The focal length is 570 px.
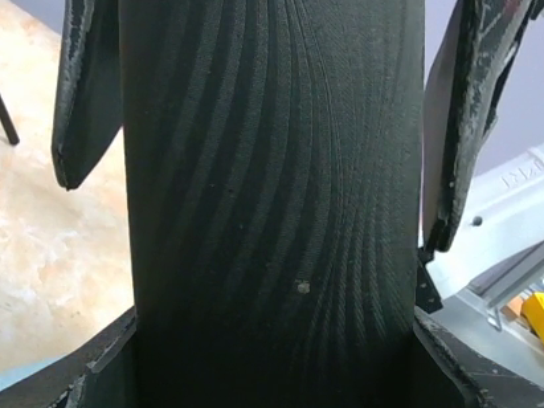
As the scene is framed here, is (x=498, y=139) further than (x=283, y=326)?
Yes

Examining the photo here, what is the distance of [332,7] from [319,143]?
0.078 feet

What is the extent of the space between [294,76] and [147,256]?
0.149 ft

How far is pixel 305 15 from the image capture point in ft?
0.337

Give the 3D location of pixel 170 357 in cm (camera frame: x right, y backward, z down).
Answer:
(-2.1, -11.5, 3.1)

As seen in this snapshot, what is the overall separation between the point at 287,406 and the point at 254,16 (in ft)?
0.242

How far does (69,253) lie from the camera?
44.1cm

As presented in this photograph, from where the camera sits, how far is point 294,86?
104mm

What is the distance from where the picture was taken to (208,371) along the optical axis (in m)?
0.113

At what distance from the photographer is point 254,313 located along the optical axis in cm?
11.0

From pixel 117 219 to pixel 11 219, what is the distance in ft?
0.300

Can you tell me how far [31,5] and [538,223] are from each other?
61.2cm

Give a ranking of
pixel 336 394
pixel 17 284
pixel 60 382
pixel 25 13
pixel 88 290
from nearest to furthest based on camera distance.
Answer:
pixel 60 382 → pixel 336 394 → pixel 17 284 → pixel 88 290 → pixel 25 13

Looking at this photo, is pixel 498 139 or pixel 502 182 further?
pixel 498 139

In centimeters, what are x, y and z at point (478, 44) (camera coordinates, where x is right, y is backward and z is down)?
(4.8, -13.4, -3.7)

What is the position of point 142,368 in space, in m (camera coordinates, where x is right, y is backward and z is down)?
(-0.027, -0.119, 0.035)

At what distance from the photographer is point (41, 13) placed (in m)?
0.700

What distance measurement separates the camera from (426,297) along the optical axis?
1.366 feet

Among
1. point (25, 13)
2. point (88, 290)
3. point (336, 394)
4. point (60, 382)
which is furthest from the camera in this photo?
point (25, 13)

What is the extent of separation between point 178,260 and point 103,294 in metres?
0.343

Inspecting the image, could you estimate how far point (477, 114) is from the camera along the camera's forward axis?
132 mm

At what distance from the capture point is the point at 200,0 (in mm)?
103

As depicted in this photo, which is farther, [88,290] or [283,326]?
[88,290]
